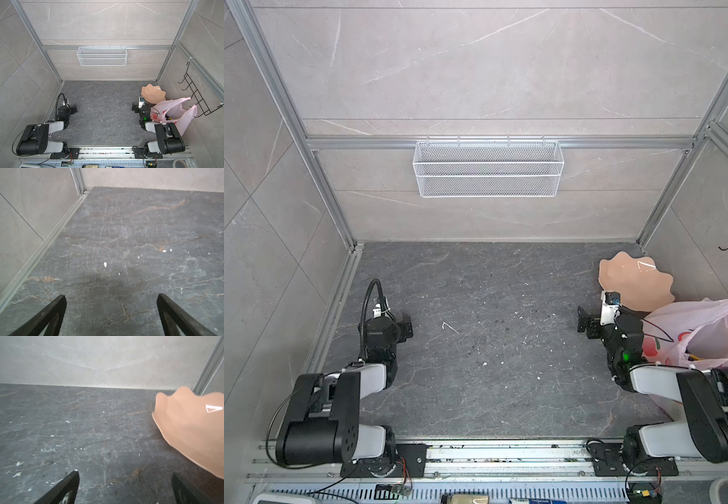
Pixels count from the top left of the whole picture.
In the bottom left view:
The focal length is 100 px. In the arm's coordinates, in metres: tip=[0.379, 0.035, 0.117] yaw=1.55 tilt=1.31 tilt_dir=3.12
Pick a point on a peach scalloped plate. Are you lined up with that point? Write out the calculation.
Peach scalloped plate: pixel (208, 439)
Spot straight below the gripper: (122, 500)
Offset right in the picture: about 0.217 m
Offset up in the picture: about 0.114 m
Picture right, in the arm's axes = (cos(yaw), sin(yaw)) = (cos(1.55), sin(1.55)) = (0.021, 1.000)
Picture up, in the arm's axes = (-sin(yaw), cos(yaw)) = (-1.000, 0.021)
Move = offset right * picture right + offset up * picture up = 0.217 * (0.021, 1.000) + 0.114 * (-1.000, 0.021) = (-0.109, 0.219) m
Target = tip + move = (0.379, 0.035) + (-0.109, 0.219) = (0.270, 0.254) m
Distance to move = sqrt((-0.109)^2 + 0.219^2) = 0.245 m
Lined up (within 0.02 m)? 0.245 >= 0.02, so no
